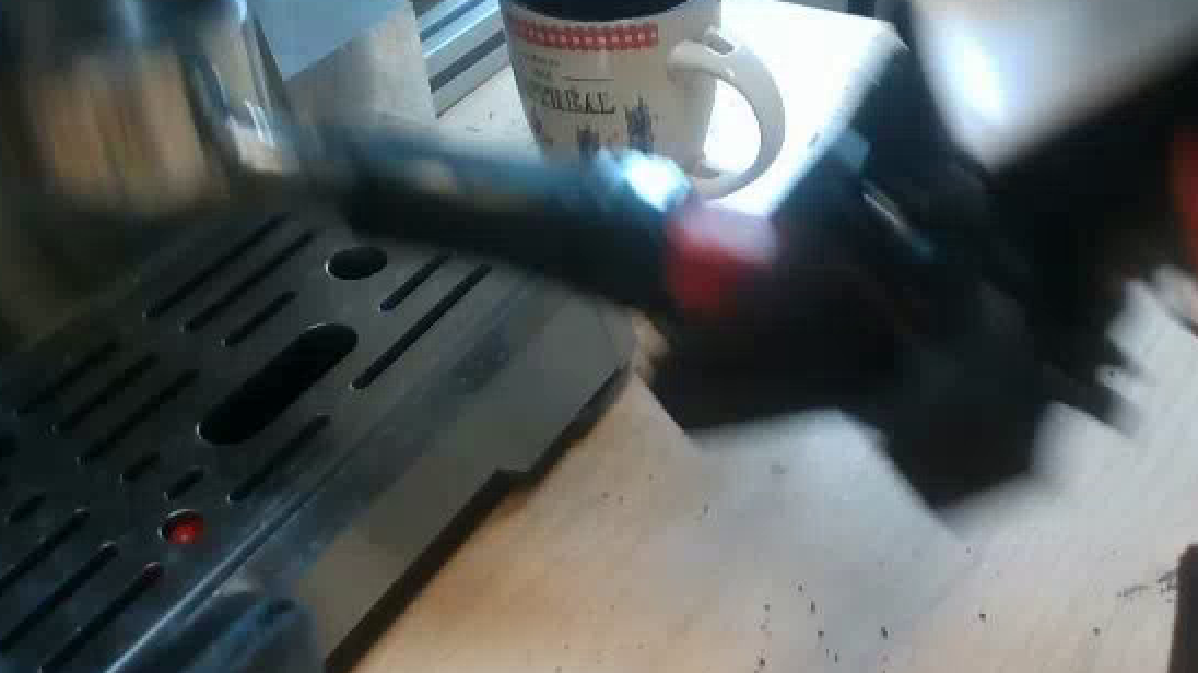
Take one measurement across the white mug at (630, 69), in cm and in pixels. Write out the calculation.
True size ≈ 7.8 cm
Opposite edges: (527, 118), (719, 28)
Apparent size = √((719 − 527)² + (118 − 28)²) = 212 px
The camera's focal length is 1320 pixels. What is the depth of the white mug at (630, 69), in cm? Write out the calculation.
Distance from the camera = focal length × true size / apparent size = 1320 × 7.8 / 212 = 48.6 cm
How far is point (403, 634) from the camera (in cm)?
37.1
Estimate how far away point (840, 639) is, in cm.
36.7
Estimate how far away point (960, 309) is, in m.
0.236
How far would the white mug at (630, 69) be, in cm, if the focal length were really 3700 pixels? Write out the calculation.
Distance from the camera = focal length × true size / apparent size = 3700 × 7.8 / 212 = 136.1 cm
